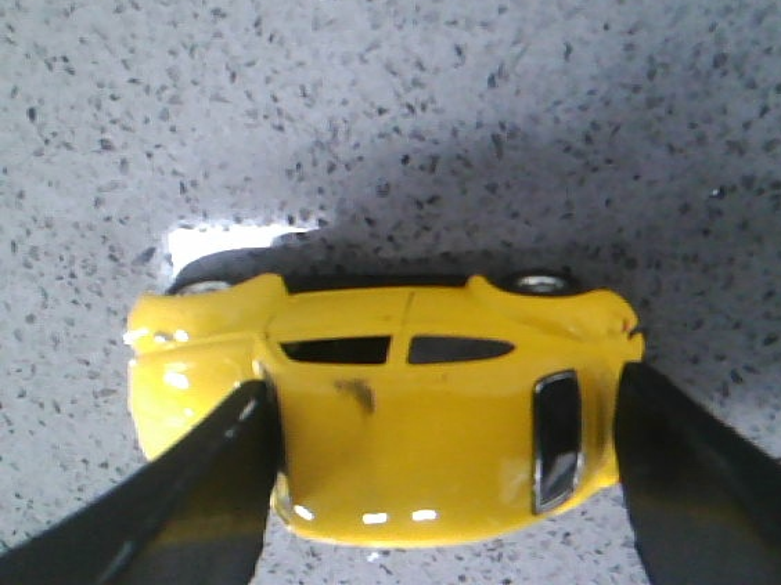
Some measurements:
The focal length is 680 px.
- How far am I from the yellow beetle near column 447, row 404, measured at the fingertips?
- 1.0 cm
